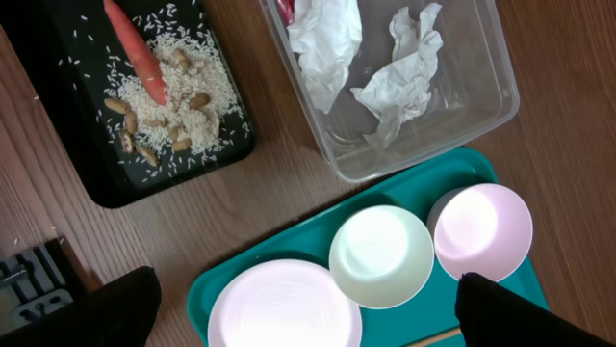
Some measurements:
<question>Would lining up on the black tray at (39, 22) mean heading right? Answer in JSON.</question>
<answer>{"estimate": false}</answer>
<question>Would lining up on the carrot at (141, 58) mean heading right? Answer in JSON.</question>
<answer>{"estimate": false}</answer>
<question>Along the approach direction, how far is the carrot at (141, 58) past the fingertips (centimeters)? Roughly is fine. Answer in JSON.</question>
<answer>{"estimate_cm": 27}</answer>
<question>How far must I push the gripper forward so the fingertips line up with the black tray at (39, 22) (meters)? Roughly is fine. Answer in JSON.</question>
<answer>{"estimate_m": 0.29}</answer>
